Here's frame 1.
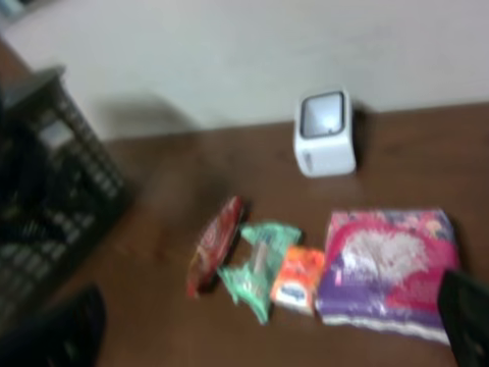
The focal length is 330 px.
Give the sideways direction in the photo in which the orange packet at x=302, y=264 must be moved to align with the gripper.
Left.

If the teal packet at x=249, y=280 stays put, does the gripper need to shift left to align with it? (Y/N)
Y.

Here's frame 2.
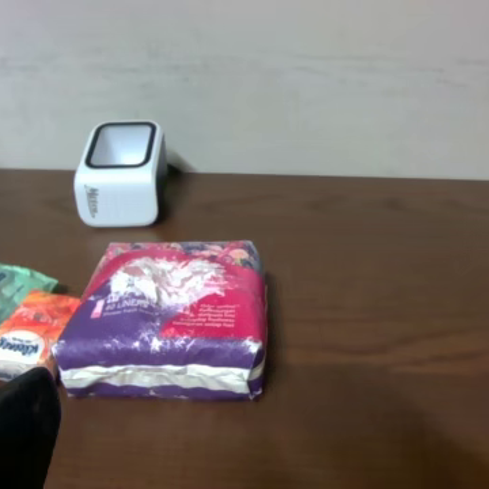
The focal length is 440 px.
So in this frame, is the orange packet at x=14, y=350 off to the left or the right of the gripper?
Left.

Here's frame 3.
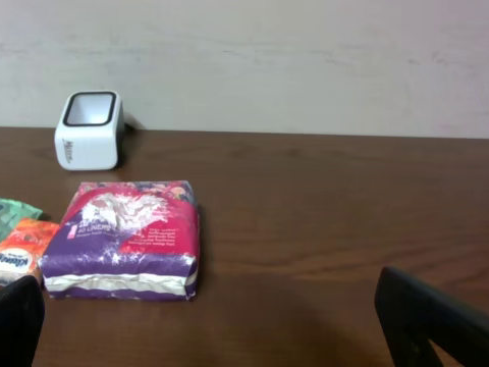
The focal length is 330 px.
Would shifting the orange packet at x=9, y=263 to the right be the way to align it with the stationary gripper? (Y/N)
Y.

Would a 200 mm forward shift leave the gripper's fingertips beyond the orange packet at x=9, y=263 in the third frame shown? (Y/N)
Y.

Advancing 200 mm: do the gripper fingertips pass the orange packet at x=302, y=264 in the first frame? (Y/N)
N.

